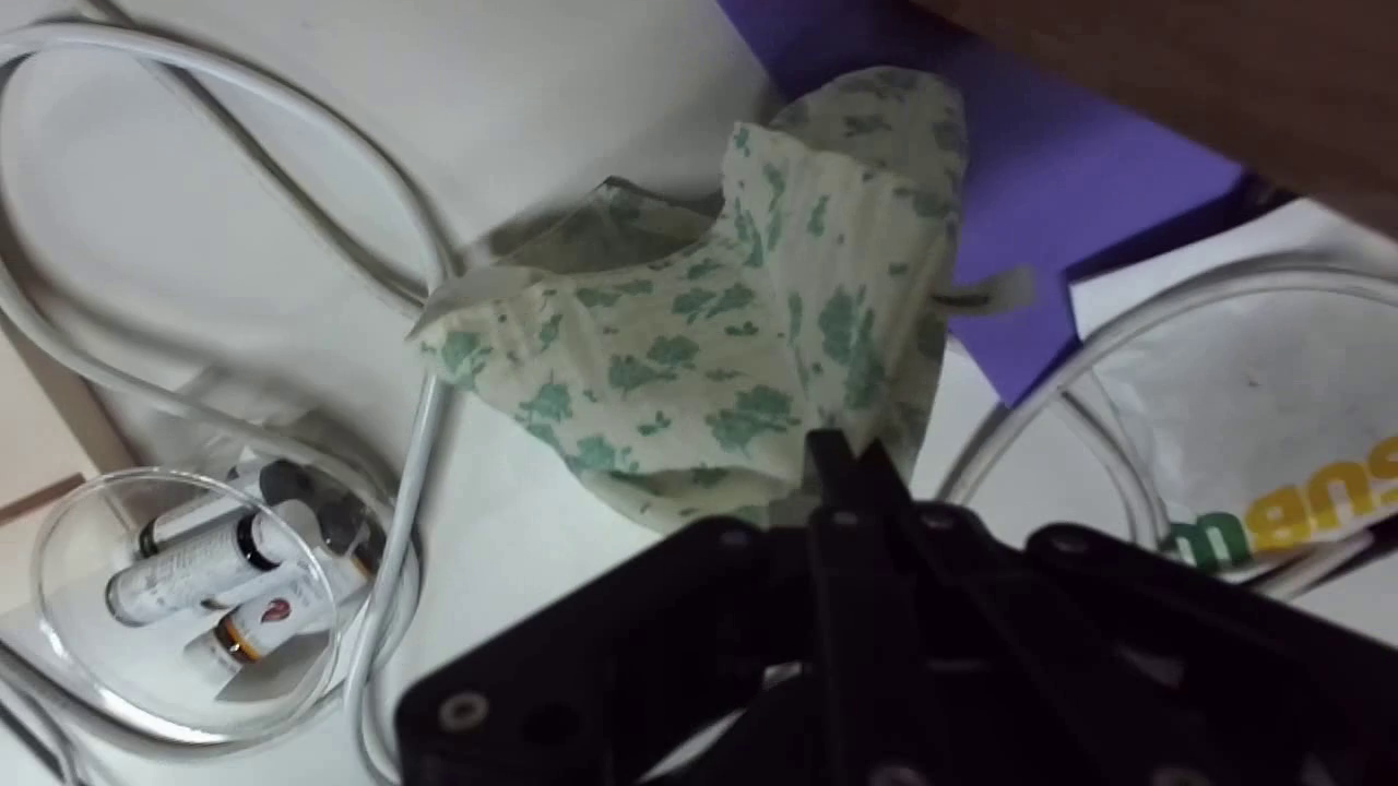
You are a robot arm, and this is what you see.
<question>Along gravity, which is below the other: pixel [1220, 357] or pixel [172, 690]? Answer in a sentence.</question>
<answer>Pixel [1220, 357] is lower.</answer>
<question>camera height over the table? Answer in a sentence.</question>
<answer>The camera is at 31.8 cm.</answer>
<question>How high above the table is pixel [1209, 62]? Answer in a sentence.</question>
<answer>It's 16.7 cm up.</answer>
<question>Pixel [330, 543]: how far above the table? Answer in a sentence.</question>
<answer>It's 4.1 cm up.</answer>
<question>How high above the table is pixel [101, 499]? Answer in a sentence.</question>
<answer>Its height is 2.9 cm.</answer>
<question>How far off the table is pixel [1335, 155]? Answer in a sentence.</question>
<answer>It's 19.5 cm up.</answer>
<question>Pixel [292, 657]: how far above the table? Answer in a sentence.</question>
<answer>Its height is 4.5 cm.</answer>
